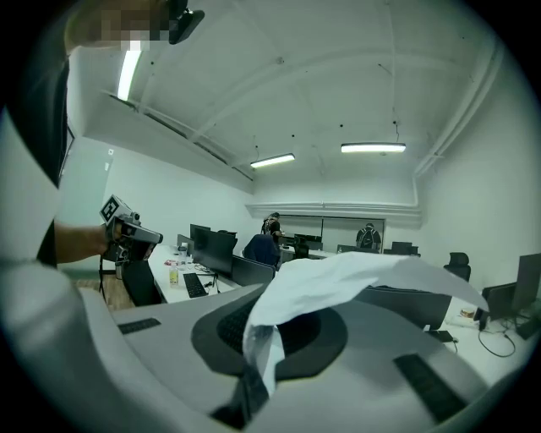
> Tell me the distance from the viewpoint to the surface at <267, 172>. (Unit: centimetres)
463.8 centimetres
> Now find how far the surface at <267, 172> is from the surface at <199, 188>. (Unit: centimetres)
250.6 centimetres
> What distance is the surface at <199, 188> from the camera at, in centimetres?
312.2 centimetres
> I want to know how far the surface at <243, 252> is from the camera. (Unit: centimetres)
194.5 centimetres
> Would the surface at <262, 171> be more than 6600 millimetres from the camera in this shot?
No
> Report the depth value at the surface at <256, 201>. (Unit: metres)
4.816 metres
